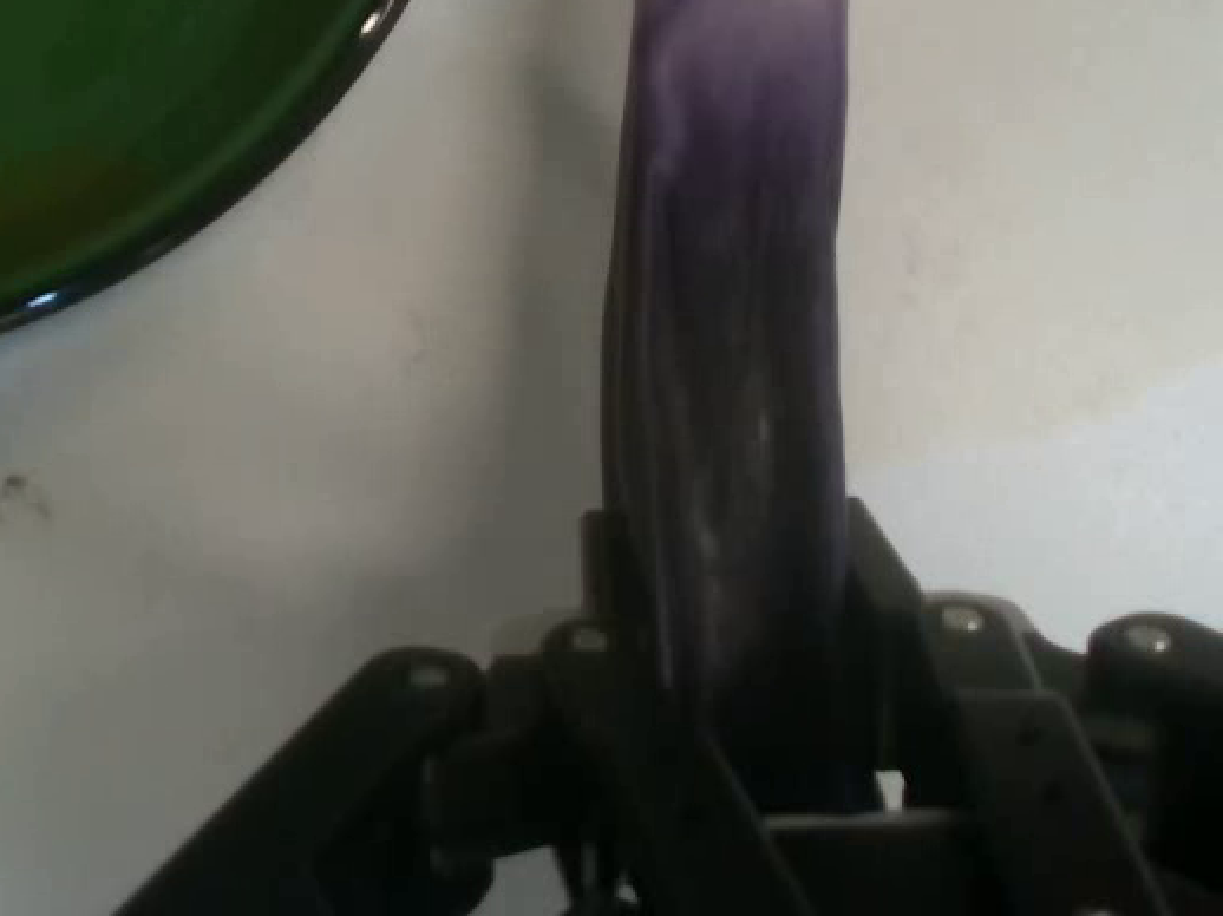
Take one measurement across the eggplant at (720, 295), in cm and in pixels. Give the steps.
Real size ≈ 2.6 cm
Opposite edges: (610, 295), (834, 295)
Size in the image = 834 - 610 = 224 px
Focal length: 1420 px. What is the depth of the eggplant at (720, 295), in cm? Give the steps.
Distance from the camera = focal length * real size / size in the image = 1420 * 2.6 / 224 = 16.5 cm
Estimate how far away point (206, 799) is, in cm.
23.8
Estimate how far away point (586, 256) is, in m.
0.242
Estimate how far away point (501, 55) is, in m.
0.247
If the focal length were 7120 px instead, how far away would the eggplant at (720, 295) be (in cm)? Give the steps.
Distance from the camera = focal length * real size / size in the image = 7120 * 2.6 / 224 = 82.6 cm
